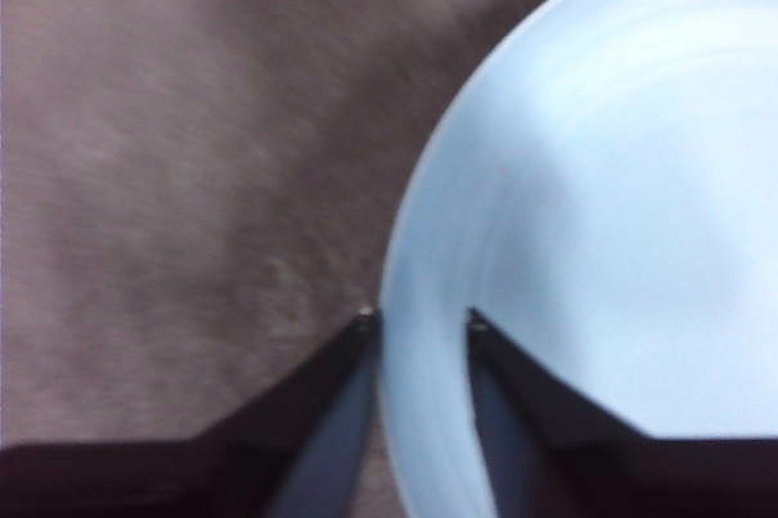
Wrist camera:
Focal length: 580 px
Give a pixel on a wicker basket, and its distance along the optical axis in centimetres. I can't answer that: there isn't a wicker basket in the photo.
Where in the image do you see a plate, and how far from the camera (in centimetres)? (617,224), 17.5cm
